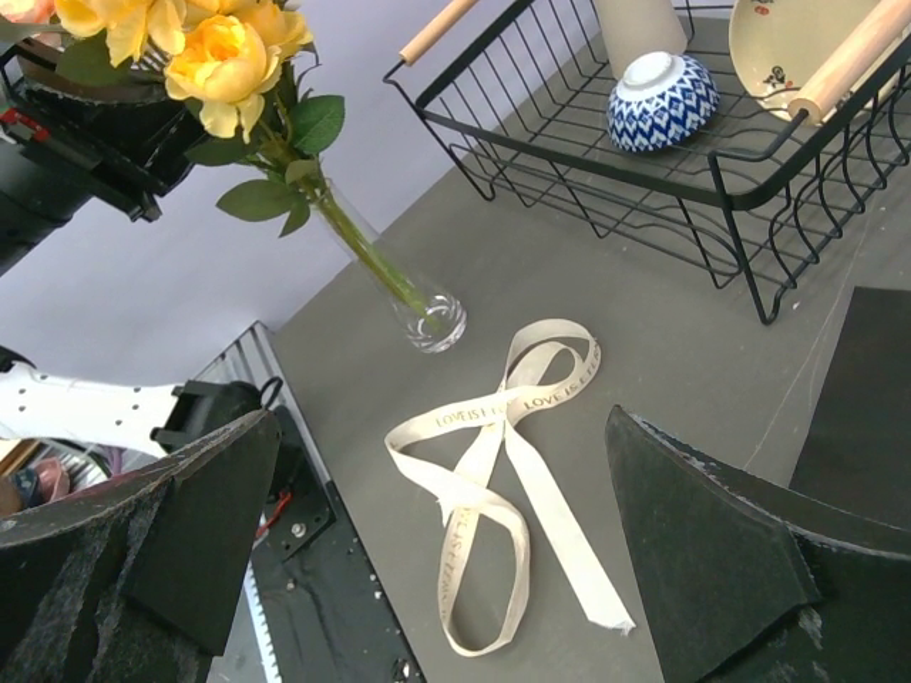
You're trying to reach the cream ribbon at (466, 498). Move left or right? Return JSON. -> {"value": "right"}
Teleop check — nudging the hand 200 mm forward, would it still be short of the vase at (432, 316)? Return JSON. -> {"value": true}
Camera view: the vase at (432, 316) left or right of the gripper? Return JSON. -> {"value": "left"}
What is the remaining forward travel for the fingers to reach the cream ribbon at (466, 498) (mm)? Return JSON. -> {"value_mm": 127}
